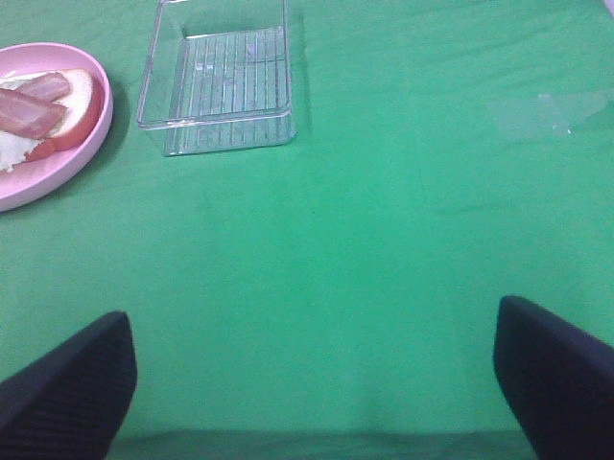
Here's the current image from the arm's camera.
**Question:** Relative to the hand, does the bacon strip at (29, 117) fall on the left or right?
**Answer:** Aligning the TCP with the bacon strip at (29, 117) requires a shift to the left.

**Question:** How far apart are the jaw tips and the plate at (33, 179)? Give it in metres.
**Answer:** Measured from the fingertips, the plate at (33, 179) is 0.394m away.

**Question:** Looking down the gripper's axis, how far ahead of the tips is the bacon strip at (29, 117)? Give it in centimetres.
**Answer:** In the gripper's forward direction, the gap from the tips to the bacon strip at (29, 117) measures 34.2cm.

